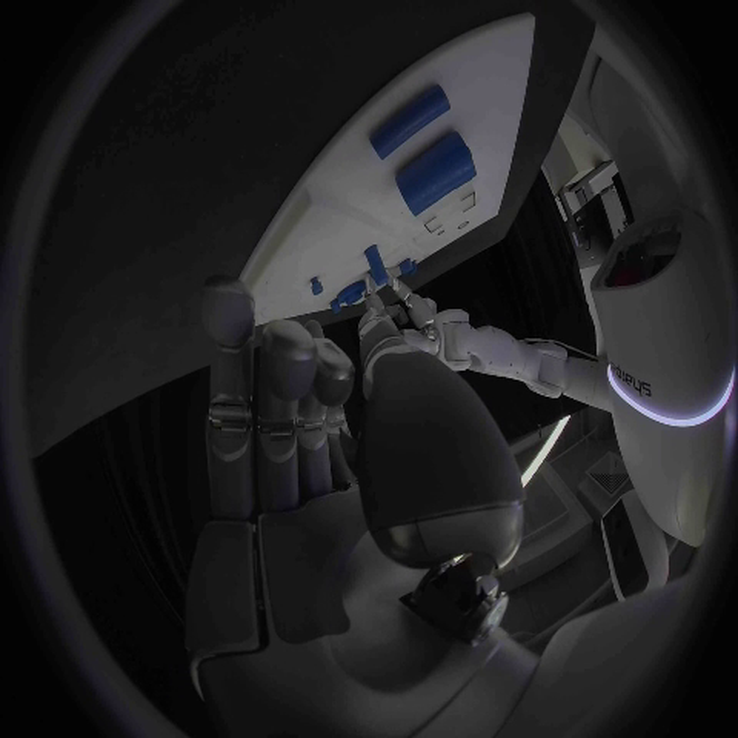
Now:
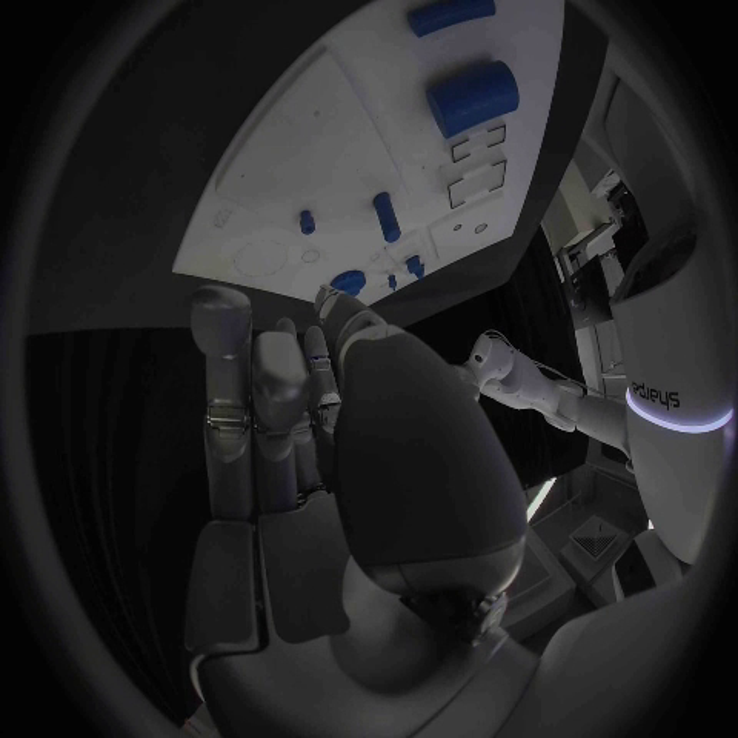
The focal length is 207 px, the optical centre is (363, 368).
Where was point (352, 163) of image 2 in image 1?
[343, 242]
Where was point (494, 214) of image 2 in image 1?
[473, 214]
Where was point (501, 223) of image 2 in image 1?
[483, 214]
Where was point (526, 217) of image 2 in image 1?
[509, 199]
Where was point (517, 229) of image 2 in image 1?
[502, 209]
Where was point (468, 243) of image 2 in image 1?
[453, 235]
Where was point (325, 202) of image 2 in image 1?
[326, 267]
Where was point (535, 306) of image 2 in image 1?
[539, 249]
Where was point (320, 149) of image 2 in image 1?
[317, 248]
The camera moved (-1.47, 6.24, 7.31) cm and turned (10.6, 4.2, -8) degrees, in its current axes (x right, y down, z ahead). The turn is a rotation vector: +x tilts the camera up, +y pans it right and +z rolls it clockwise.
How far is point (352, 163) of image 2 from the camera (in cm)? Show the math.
Match in image 1: (343, 242)
Lens distortion: too large to triangulate
Depth by eye ≈ 13.3 cm
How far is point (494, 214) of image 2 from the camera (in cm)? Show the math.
Match in image 1: (473, 214)
Lens distortion: too large to triangulate
Depth by eye ≈ 23.8 cm
